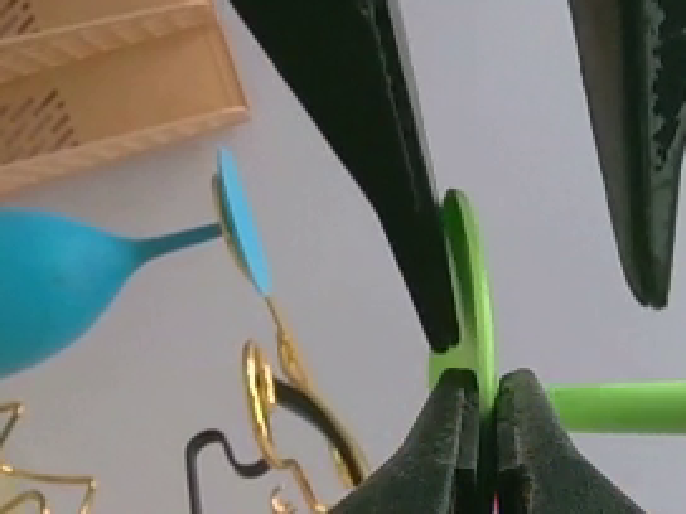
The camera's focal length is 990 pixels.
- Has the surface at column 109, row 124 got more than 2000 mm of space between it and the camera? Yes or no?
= No.
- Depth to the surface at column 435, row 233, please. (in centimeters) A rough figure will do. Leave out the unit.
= 16
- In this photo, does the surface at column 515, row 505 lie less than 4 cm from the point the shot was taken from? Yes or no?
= No.
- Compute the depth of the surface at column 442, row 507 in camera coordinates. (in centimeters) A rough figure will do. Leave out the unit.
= 9
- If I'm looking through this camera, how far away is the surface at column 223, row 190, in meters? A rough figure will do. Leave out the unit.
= 0.46
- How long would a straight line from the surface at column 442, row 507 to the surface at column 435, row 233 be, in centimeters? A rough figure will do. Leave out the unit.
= 7
